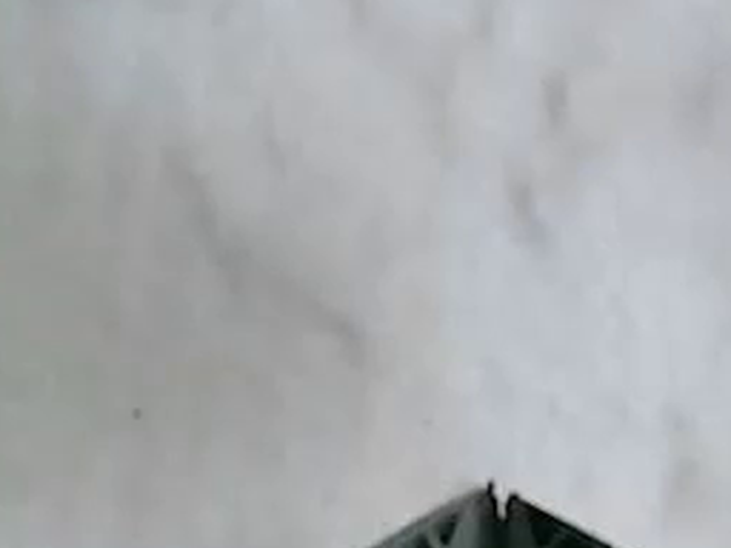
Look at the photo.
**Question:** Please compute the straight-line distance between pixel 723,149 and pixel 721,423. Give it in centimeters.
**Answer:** roughly 3.4 centimeters

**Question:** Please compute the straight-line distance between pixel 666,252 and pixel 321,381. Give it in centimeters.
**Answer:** roughly 4.7 centimeters

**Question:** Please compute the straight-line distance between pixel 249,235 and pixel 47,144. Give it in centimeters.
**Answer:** roughly 2.8 centimeters

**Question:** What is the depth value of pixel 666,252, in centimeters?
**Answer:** 15.6 centimeters from the camera.

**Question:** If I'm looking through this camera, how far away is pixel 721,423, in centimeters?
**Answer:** The depth is 15.6 centimeters.

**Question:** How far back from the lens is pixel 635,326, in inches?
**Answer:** Approximately 6.2 inches.

